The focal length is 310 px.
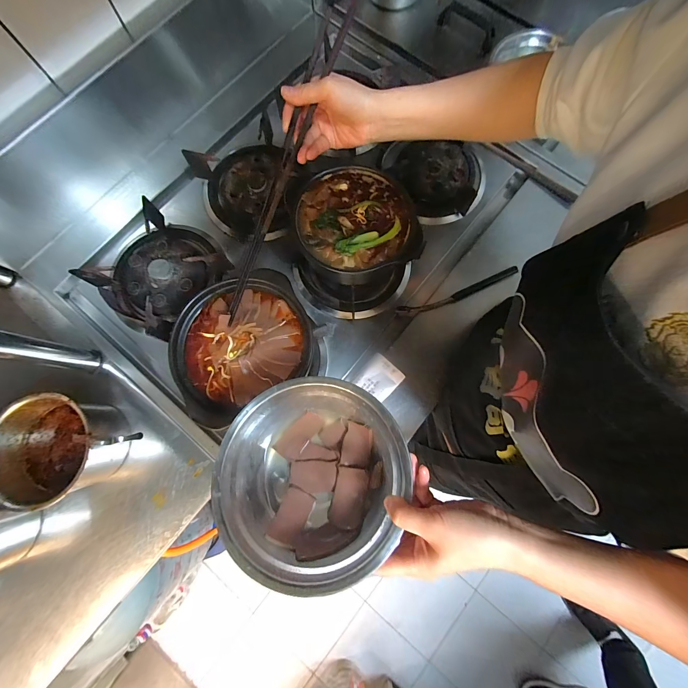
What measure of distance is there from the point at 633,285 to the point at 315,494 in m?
0.34

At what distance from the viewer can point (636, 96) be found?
24.9cm

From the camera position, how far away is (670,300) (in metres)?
0.19

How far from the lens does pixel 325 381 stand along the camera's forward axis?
0.34 metres

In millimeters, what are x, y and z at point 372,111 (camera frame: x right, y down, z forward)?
(34, -275, 363)

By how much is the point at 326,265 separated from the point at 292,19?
68.8 centimetres

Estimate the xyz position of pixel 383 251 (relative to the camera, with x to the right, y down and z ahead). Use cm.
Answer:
(5.7, -13.3, 43.9)

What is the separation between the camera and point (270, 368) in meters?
0.43

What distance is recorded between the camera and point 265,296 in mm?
458

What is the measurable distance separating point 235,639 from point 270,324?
136.6cm

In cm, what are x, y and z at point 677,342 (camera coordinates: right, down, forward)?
(20.1, -0.1, 18.5)

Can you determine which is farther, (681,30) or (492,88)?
(492,88)

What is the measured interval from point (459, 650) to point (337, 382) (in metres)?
1.42

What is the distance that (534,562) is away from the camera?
24.5 cm

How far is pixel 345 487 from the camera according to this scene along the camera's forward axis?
0.34 m

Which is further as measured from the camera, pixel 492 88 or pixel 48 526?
pixel 48 526

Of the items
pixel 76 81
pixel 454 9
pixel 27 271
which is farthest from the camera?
pixel 454 9

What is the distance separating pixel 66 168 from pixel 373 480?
2.823 feet

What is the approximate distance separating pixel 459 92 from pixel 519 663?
1.70 meters

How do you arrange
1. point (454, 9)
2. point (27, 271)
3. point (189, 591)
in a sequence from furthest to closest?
point (189, 591) → point (454, 9) → point (27, 271)

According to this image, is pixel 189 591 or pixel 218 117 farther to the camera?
pixel 189 591

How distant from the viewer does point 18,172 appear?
600mm

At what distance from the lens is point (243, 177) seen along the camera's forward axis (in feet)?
1.94
